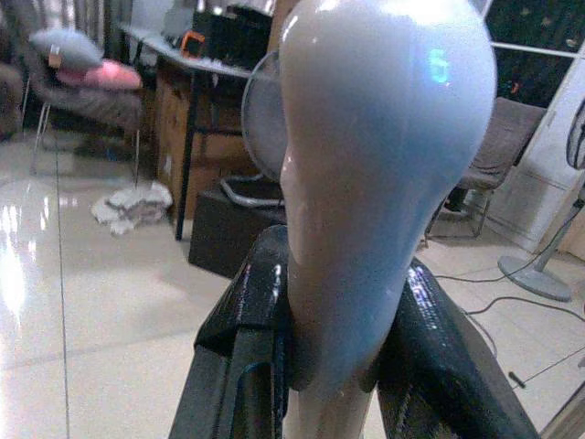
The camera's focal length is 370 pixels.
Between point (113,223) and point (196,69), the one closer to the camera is point (196,69).
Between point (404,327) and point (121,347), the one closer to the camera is point (404,327).
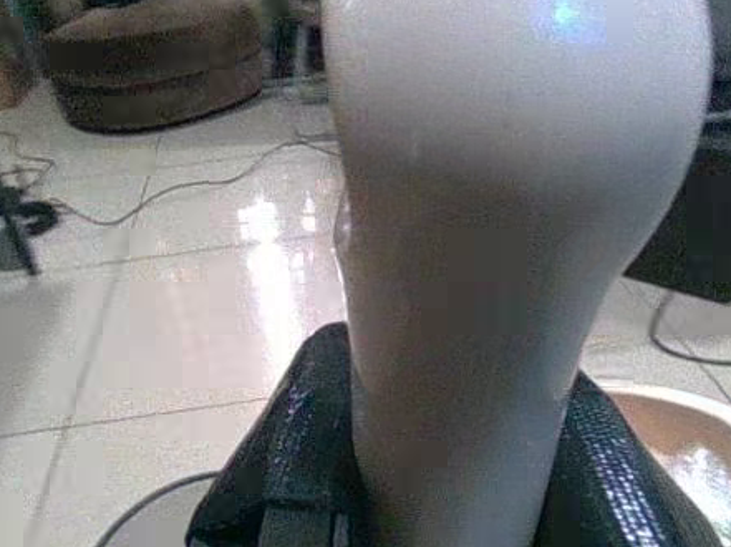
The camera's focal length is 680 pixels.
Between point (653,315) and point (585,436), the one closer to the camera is point (585,436).
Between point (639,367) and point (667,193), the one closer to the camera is point (667,193).
